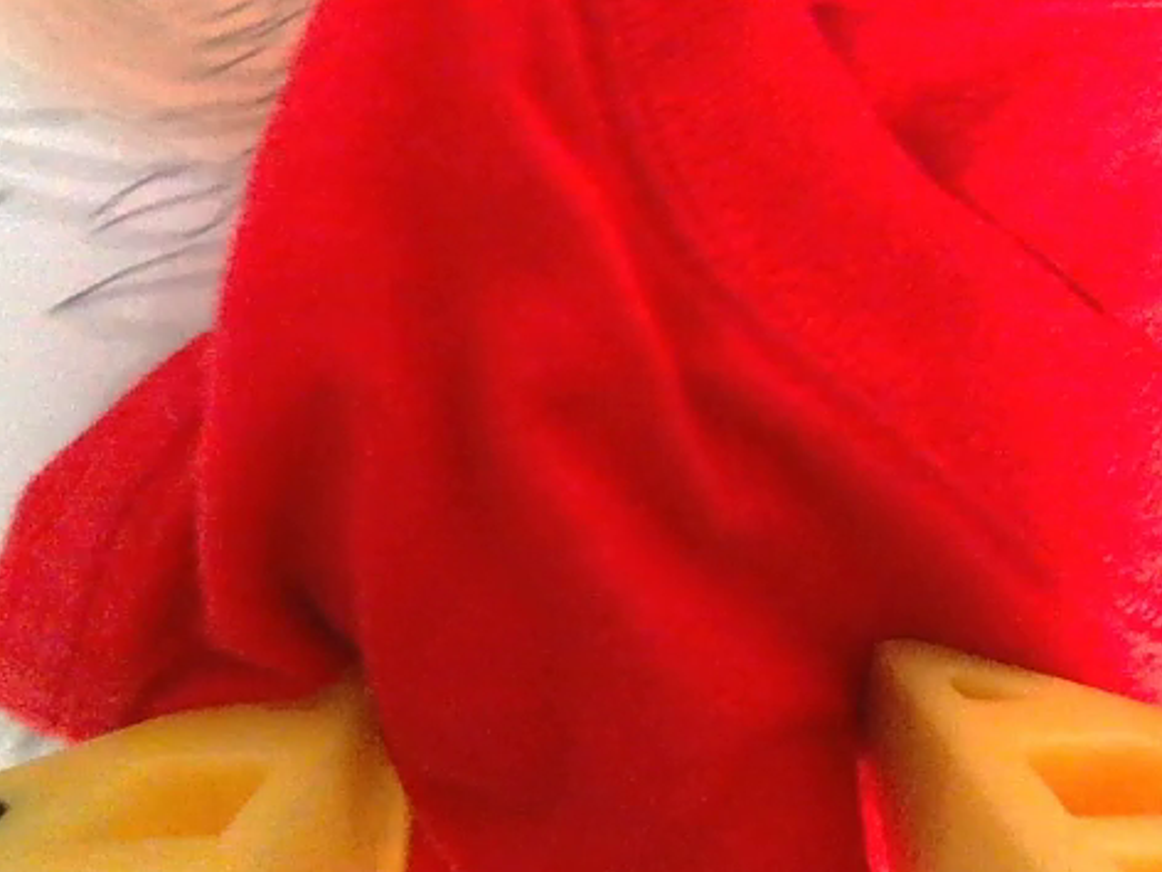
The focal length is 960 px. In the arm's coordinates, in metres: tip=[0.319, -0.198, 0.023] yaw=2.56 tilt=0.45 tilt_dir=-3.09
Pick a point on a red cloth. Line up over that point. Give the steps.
Red cloth: at (830, 190)
Going straight down, the gripper lands at: (647, 685)
Offset right in the picture ~ 0.014 m
Offset up in the picture ~ 0.048 m
Picture right, in the arm's axes = (cos(yaw), sin(yaw)) = (cos(2.56), sin(2.56)) = (-0.836, 0.549)
Picture up, in the arm's axes = (-sin(yaw), cos(yaw)) = (-0.549, -0.836)
Move = offset right * picture right + offset up * picture up = 0.014 * (-0.836, 0.549) + 0.048 * (-0.549, -0.836) = (-0.038, -0.032) m
Target = tip + move = (0.319, -0.198) + (-0.038, -0.032) = (0.281, -0.230) m
Length of the move = sqrt((-0.038)**2 + (-0.032)**2) = 0.050 m
Lined up before the move (within 0.02 m)? 0.050 >= 0.02, so no
